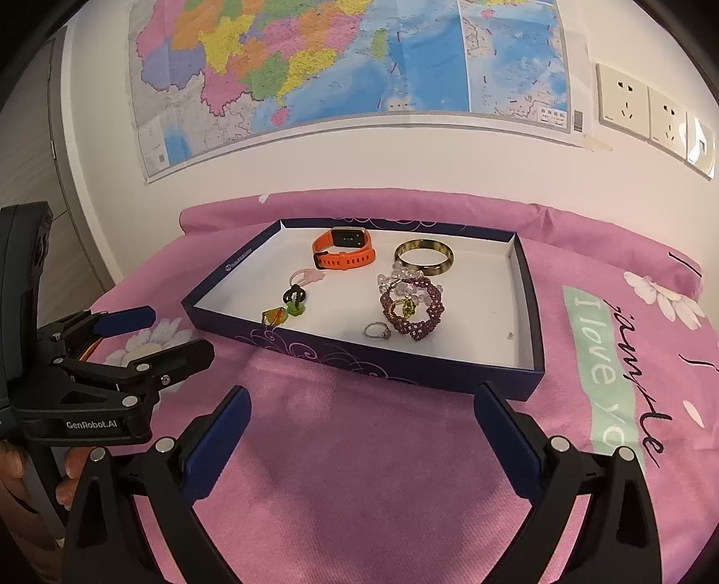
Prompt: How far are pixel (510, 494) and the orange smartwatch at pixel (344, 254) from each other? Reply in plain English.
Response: The distance is about 0.244 m.

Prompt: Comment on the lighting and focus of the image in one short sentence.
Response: The scene is evenly lit and mostly in clear focus, with wide-angle distortion and dark corners.

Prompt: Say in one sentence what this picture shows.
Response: A shallow dark blue box with a white interior, holding an orange smartwatch and several pieces of jewelry, sits on a pink floral cloth in front of black gripper jaws.

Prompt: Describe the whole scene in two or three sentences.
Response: An open, shallow box holding an orange smartwatch, a bangle, a beaded bracelet and other small accessories rests on a pink cloth printed with white flowers and lettering. Behind it is a white wall with a colorful map and a row of electrical sockets. Black gripper jaws with dark blue pads reach in from the bottom, and a hand holds another black gripper device at the left.

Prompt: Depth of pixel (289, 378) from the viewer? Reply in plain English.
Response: Approximately 0.187 m.

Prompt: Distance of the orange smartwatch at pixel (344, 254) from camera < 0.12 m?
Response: No.

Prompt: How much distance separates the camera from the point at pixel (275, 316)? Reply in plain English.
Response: Somewhere near 0.227 m.

